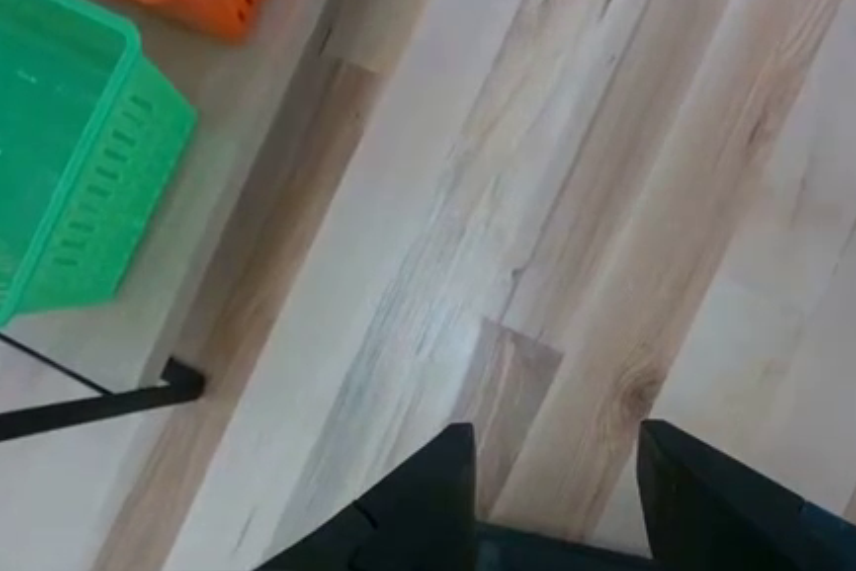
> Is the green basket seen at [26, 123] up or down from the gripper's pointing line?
up
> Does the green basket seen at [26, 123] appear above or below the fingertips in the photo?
above
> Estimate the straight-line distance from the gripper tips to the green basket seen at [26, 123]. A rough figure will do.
31 centimetres
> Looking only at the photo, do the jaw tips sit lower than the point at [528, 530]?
no
